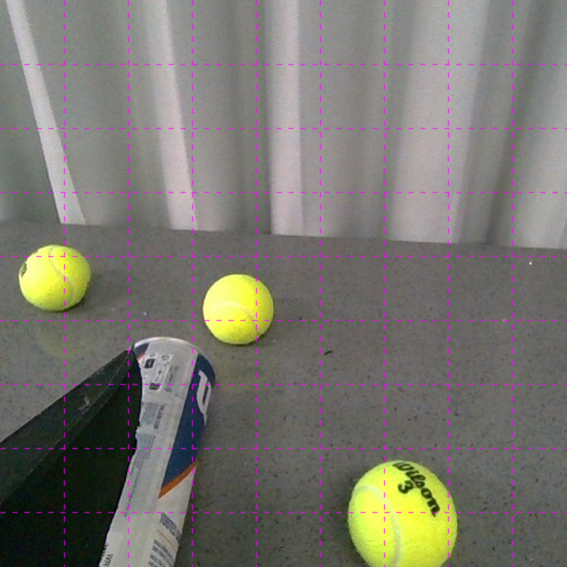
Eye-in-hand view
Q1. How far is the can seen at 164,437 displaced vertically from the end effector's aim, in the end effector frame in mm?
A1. 212 mm down

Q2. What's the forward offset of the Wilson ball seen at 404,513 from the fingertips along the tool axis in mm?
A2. ~114 mm

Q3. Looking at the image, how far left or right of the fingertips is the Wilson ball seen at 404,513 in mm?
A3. 44 mm right

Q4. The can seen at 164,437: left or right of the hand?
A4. Left

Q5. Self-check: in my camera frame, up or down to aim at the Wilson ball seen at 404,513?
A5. Down

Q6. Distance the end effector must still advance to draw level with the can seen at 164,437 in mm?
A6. ~165 mm

